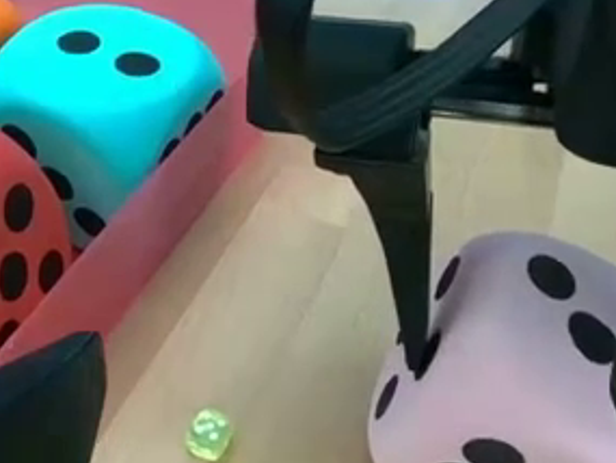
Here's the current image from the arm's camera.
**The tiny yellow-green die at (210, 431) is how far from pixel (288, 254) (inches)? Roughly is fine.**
Roughly 4 inches.

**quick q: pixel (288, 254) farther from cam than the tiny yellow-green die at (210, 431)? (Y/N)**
Y.

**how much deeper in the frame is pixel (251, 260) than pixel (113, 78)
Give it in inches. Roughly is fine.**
Roughly 2 inches.

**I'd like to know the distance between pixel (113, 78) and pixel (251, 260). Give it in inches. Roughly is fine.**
Roughly 4 inches.

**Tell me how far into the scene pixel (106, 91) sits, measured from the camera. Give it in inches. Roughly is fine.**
Roughly 10 inches.

